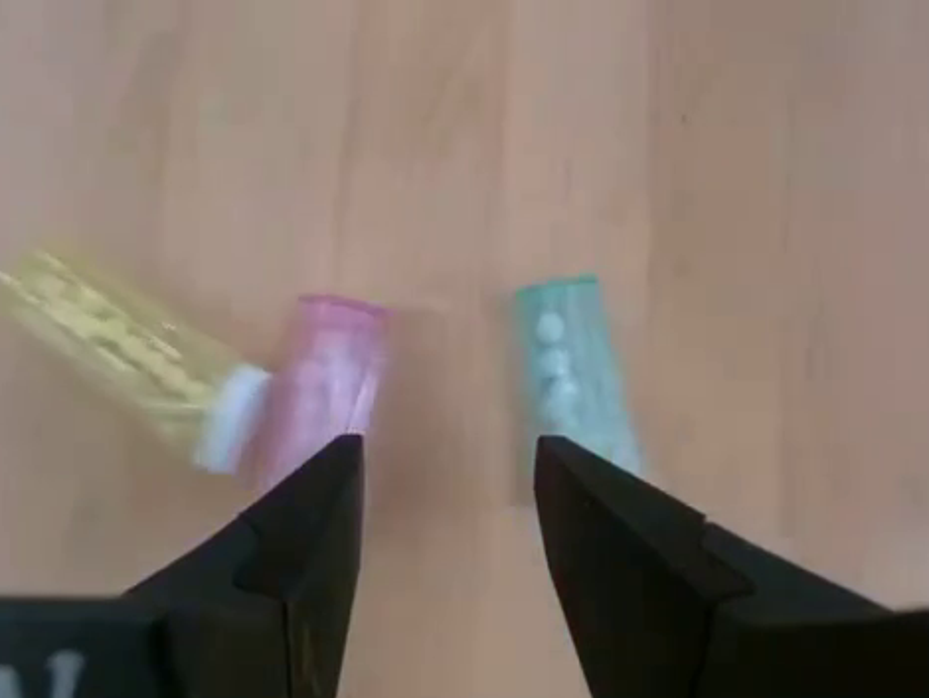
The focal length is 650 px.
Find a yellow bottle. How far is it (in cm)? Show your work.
Position in the image: (121, 356)
Edge pixels: (0, 271), (253, 432)
Span in pixels = √((253 - 0)² + (432 - 271)²) = 300 px
Physical span ≈ 7.3 cm
Distance from the camera = focal length · physical span / span in pixels = 650 · 7.3 / 300 = 15.8 cm
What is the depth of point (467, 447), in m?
0.18
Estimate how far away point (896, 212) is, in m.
0.21
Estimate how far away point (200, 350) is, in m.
0.16
